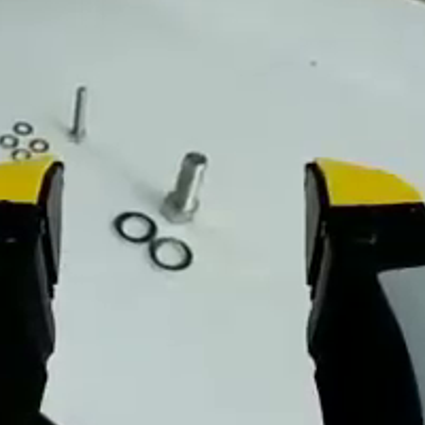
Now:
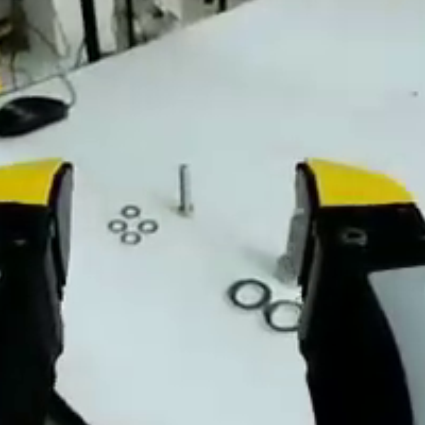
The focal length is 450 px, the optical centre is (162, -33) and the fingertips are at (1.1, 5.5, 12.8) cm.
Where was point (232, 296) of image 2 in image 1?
[119, 227]
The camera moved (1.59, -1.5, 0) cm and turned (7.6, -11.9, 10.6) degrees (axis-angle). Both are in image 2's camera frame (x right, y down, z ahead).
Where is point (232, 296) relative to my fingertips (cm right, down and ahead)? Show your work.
Same point in image 1: (119, 227)
Lens distortion: too large to triangulate
Estimated depth ≈ 28.0 cm
Right of the camera ≈ 5.5 cm
Down from the camera ≈ 25.9 cm
Offset = (right, down, depth) - fingertips = (5.5, 25.9, 28.0) - (1.1, 5.5, 12.8) = (4.4, 20.4, 15.2) cm
Between the fingers? no
